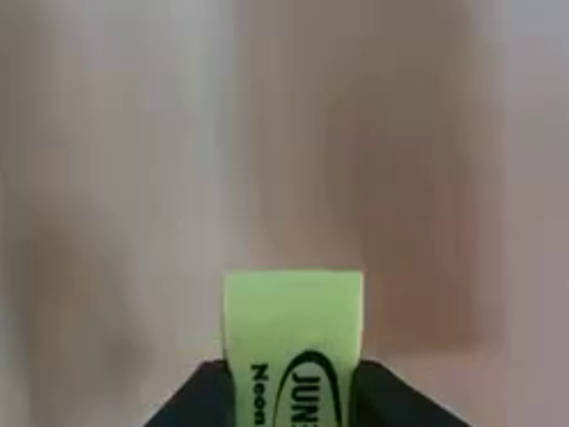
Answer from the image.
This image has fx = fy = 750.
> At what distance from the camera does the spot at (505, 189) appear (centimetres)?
14.0 centimeters
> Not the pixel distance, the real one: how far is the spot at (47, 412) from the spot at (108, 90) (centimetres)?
5.8 centimeters
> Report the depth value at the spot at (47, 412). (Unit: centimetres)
12.9 centimeters
